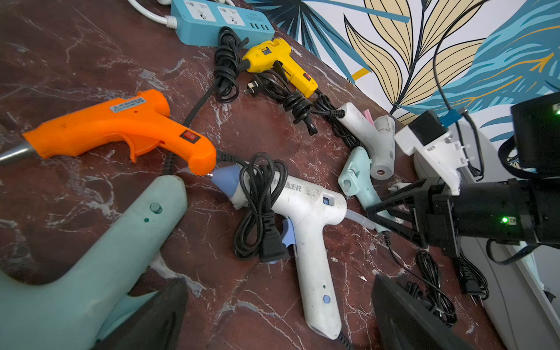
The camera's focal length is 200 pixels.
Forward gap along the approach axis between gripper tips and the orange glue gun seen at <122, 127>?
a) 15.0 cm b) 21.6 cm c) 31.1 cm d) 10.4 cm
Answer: d
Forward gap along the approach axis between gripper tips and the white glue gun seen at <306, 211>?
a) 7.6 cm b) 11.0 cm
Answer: b
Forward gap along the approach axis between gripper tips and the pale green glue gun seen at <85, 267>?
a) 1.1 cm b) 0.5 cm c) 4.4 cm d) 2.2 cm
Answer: d
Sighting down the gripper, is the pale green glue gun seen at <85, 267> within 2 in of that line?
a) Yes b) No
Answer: b
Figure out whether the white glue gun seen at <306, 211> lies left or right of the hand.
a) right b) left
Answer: a
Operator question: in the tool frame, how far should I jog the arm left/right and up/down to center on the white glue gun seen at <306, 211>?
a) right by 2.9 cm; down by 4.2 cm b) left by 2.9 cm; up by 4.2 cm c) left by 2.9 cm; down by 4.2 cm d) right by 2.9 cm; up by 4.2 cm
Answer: a
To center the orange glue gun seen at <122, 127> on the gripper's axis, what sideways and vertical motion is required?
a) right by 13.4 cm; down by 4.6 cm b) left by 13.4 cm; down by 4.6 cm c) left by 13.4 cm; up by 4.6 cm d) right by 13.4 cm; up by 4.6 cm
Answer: c
